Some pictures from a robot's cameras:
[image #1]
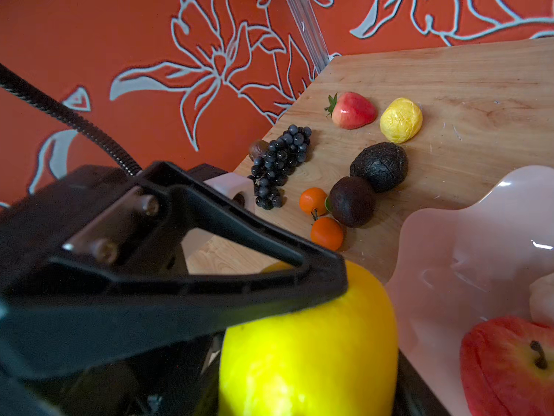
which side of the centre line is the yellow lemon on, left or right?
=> right
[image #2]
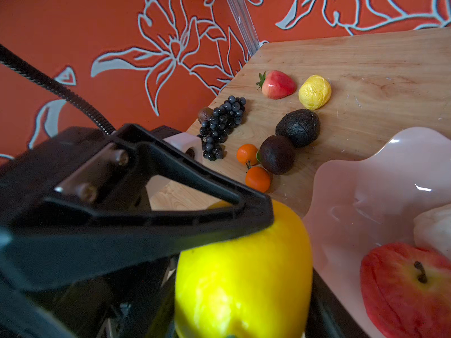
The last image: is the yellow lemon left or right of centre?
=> right
